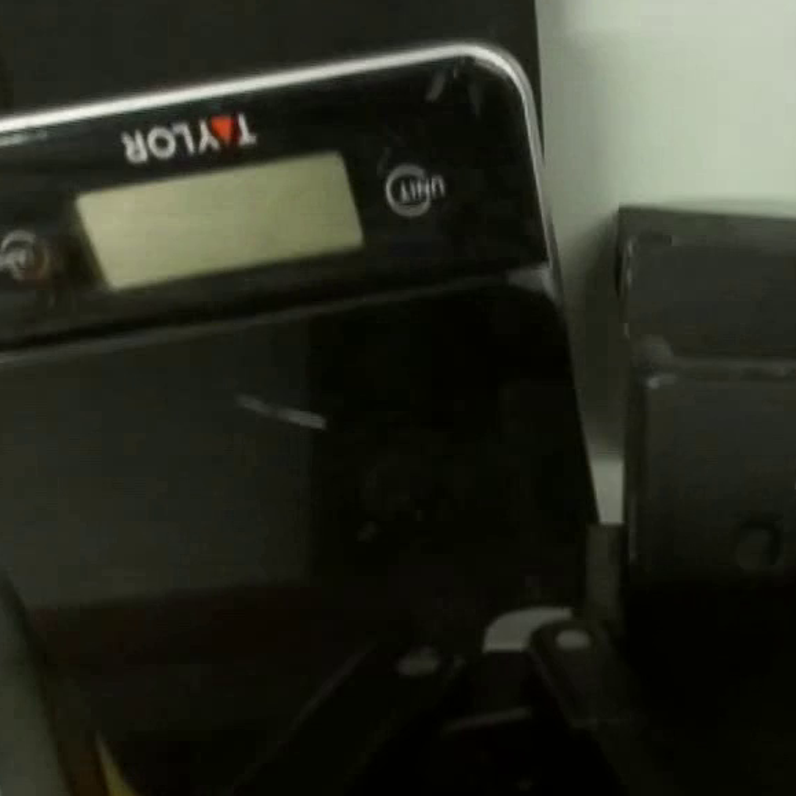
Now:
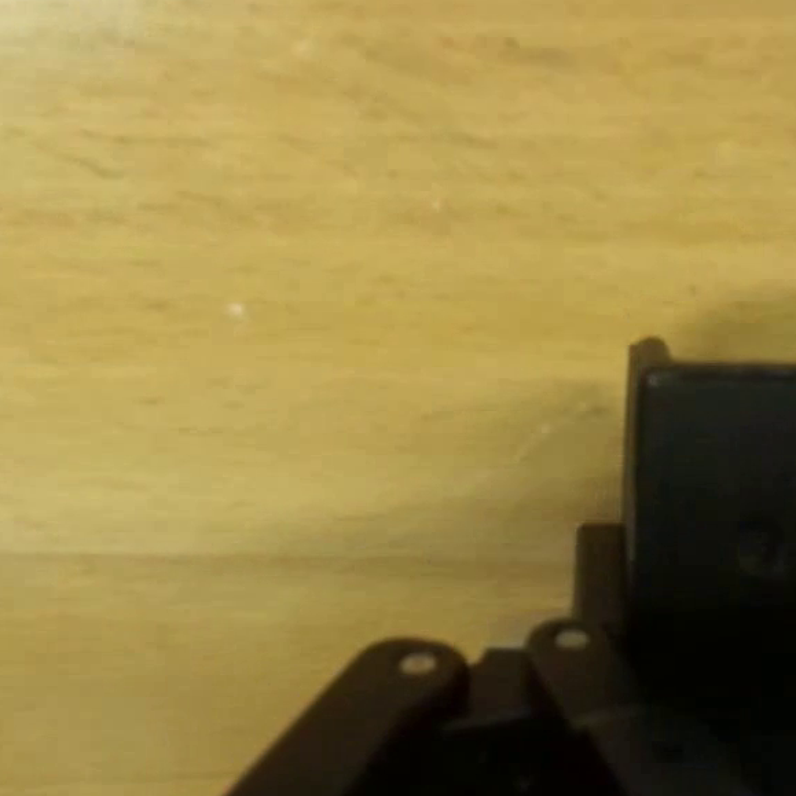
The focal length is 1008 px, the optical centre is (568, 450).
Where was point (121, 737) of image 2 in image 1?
out of view
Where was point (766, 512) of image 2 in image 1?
moved
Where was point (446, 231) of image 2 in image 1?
out of view
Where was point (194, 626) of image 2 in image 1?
out of view
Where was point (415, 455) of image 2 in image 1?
out of view
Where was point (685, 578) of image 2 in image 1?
moved
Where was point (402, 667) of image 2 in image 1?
on the gripper
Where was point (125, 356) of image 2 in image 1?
out of view
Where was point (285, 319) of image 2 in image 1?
out of view
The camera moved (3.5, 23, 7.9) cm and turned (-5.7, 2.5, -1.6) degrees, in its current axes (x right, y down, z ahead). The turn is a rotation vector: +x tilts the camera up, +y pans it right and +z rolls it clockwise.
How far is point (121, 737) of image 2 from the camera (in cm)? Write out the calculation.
Same point in image 1: out of view, so can't triangulate
Estimated depth ≈ 19.9 cm
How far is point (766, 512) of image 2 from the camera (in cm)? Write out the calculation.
Same point in image 1: it moved, so can't triangulate
Estimated depth ≈ 12.2 cm
